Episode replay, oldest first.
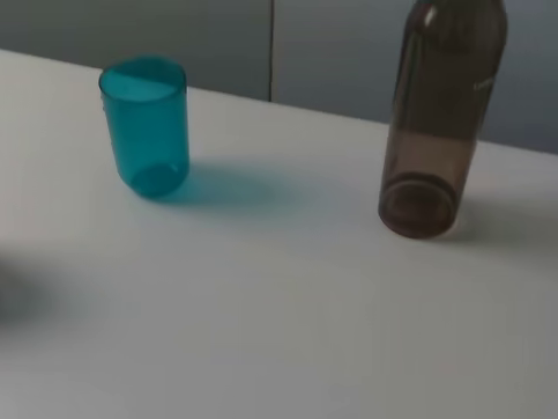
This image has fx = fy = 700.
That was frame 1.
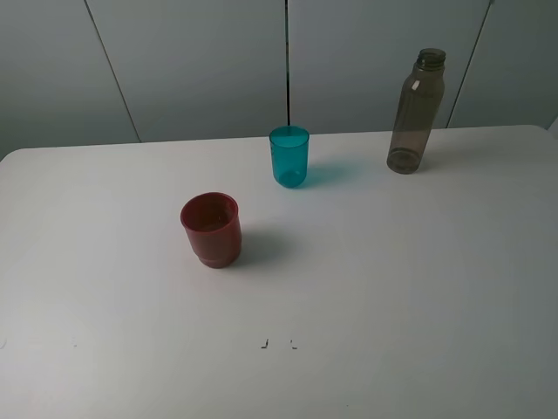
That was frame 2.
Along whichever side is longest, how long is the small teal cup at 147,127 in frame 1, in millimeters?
99 millimeters.
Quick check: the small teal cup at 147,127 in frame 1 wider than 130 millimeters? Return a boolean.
False
